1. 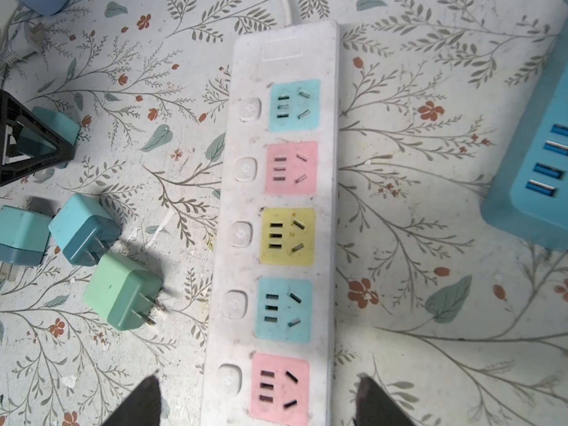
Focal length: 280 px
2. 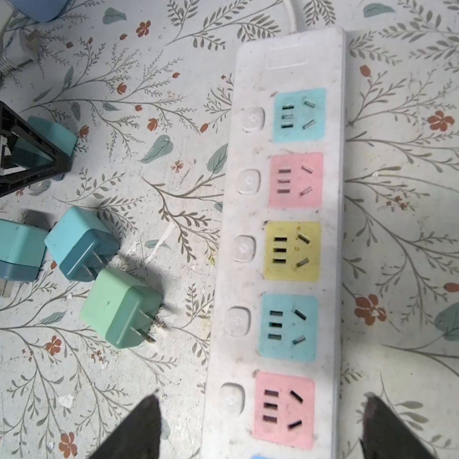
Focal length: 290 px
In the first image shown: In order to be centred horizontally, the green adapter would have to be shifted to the right.
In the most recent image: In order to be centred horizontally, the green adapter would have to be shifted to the right.
